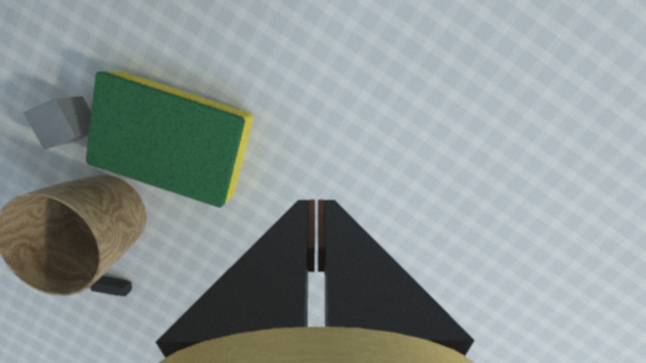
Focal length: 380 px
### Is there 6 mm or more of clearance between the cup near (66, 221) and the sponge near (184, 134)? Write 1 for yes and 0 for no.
1

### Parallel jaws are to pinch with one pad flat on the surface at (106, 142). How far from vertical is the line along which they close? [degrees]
0°

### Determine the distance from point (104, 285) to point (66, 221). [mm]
61 mm

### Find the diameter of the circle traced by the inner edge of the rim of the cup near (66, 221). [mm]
70 mm

